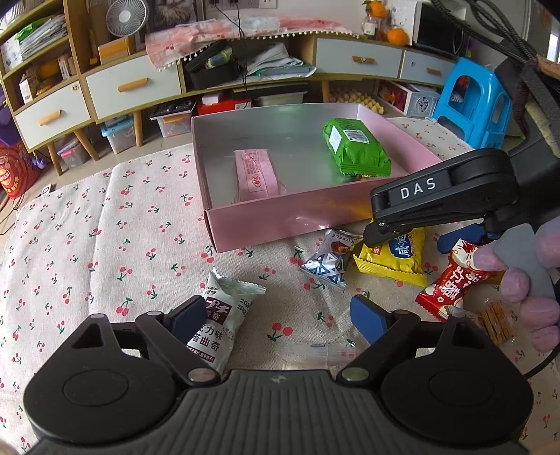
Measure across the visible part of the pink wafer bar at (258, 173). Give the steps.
Real size ≈ 3.5 cm
Edges: (237, 175), (274, 172)
Size in pixels = √((274 − 237)² + (175 − 172)²) = 37 px
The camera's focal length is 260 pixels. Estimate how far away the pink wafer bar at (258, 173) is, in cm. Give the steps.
Distance from the camera = focal length × real size ÷ size in pixels = 260 × 3.5 ÷ 37 = 24.6 cm
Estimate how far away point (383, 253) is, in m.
0.19
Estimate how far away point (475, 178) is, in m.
0.09
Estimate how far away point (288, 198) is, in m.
0.18
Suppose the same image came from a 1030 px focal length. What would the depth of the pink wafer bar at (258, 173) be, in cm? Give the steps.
Distance from the camera = focal length × real size ÷ size in pixels = 1030 × 3.5 ÷ 37 = 97.4 cm
